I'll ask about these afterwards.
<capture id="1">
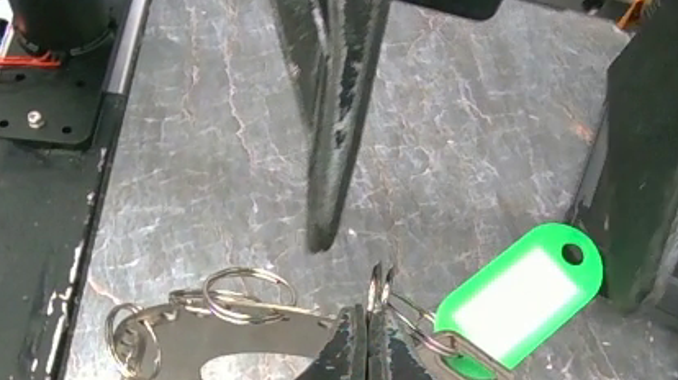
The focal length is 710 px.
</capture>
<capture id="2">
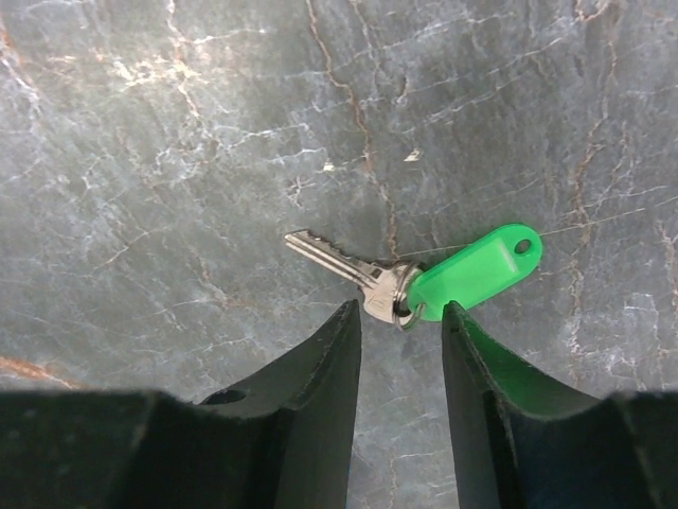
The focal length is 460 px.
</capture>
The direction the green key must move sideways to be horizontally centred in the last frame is left.
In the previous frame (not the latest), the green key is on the right.
